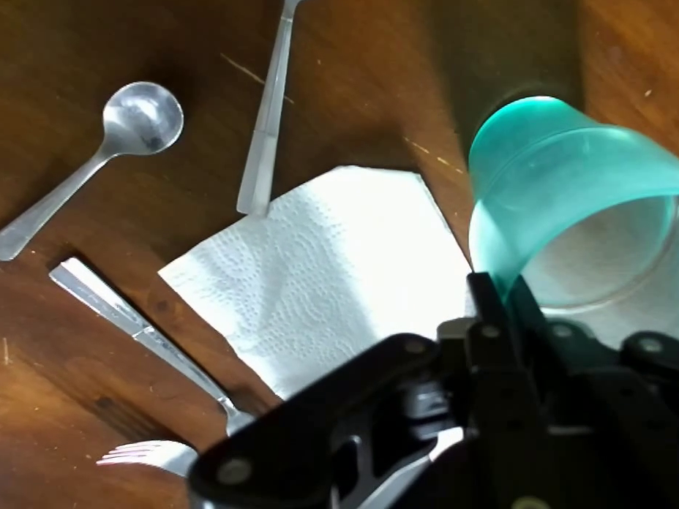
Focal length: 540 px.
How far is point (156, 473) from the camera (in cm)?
35.8
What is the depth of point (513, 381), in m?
0.101
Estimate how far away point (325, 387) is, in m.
0.106
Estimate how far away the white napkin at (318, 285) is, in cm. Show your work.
Physical size ≈ 14.5 cm
Opposite edges: (223, 336), (444, 219)
Apparent size = √((444 − 223)² + (336 − 219)²) = 250 px
Distance from the camera = focal length × physical size / apparent size = 540 × 14.5 / 250 = 31.3 cm
